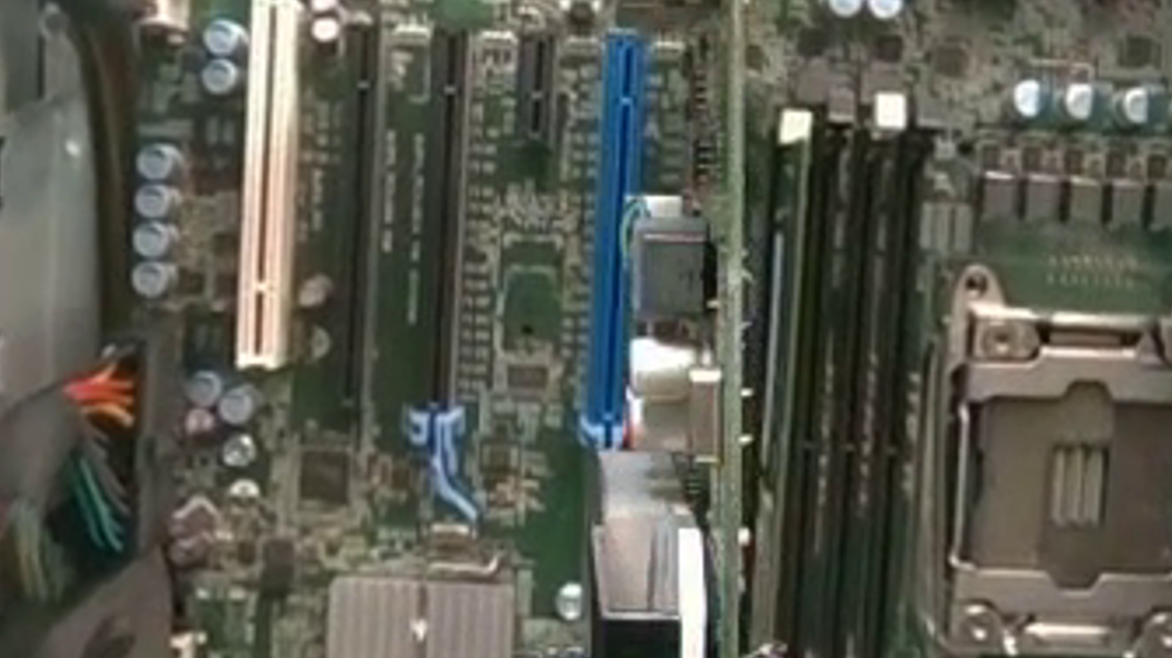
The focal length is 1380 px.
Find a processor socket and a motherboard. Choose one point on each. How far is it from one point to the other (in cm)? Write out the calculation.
Processor socket: pixel (1079, 428), depth ≈ 33.3 cm
Motherboard: pixel (1103, 145), depth ≈ 33.1 cm
Gap in the image plane ≈ 6.9 cm
Depth gap = 33.3 - 33.1 = 0.2 cm
Straight-line distance = sqrt(gap in the image plane^2 + depth gap^2) = sqrt(6.9^2 + 0.2^2) = 6.9 cm
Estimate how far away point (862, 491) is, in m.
0.333
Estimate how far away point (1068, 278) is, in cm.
33.3
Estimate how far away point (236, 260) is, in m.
0.329
